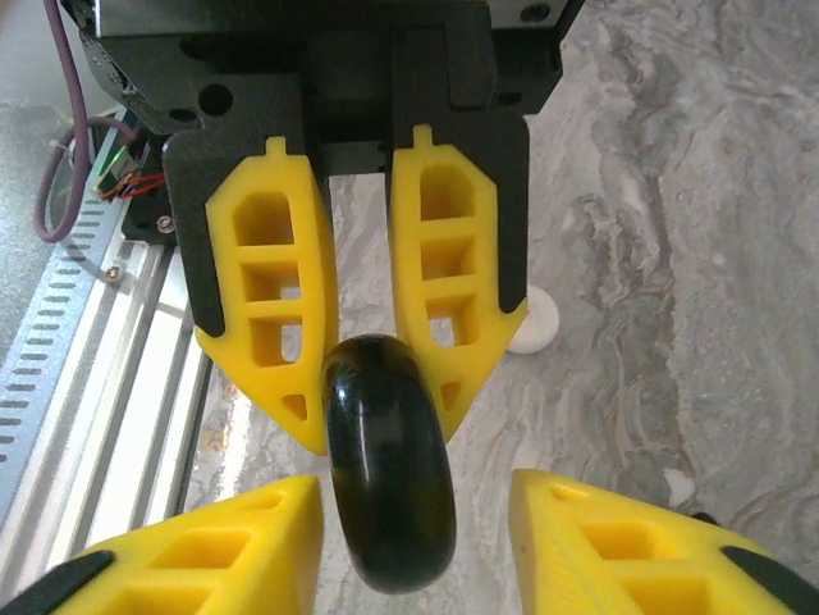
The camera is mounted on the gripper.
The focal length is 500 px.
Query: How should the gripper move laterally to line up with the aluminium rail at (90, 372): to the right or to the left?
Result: left
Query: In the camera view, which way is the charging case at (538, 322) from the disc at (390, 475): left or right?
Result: right
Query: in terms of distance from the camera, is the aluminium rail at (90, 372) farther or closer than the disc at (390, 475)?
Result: farther
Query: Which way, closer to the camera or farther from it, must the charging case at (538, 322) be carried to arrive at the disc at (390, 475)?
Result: closer
